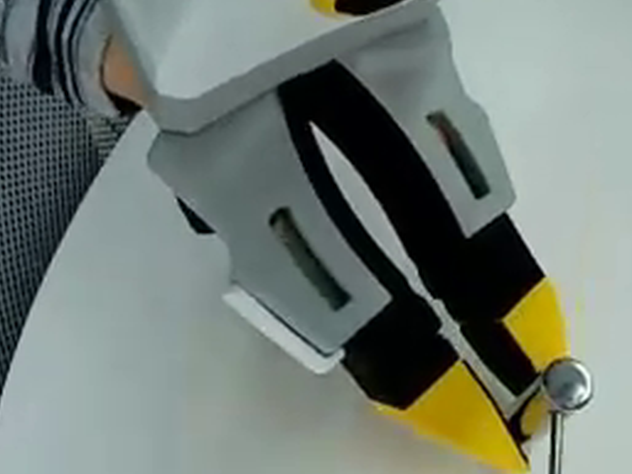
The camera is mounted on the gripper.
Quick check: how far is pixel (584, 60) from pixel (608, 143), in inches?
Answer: 2.9 in
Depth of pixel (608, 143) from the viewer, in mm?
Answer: 234 mm
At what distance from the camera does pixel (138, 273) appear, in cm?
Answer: 20.4 cm
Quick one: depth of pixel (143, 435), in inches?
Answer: 6.6 in
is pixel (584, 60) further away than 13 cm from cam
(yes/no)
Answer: yes
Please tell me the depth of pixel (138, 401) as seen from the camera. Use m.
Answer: 0.176 m
